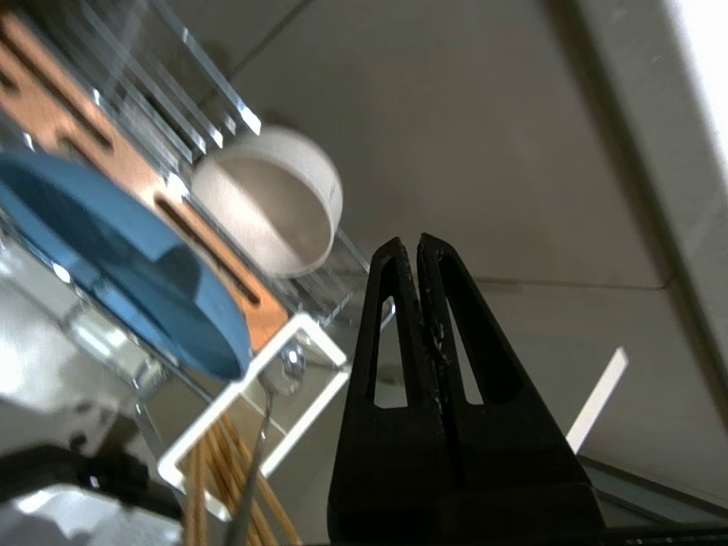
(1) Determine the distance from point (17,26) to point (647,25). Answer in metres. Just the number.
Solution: 0.376
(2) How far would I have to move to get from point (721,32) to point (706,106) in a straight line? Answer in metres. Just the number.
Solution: 0.035
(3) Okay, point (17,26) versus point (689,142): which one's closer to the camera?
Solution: point (689,142)
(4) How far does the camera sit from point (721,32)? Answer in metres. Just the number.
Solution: 0.240
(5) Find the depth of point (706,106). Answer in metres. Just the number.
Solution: 0.250
